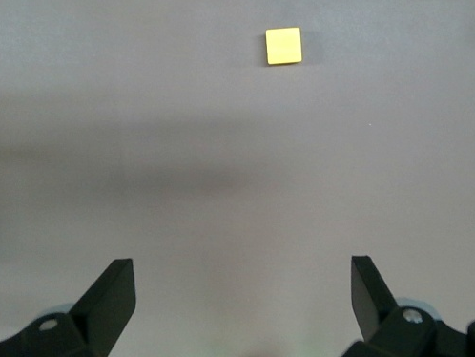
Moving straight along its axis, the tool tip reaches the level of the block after forty centimetres.
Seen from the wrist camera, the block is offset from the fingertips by four centimetres to the right.
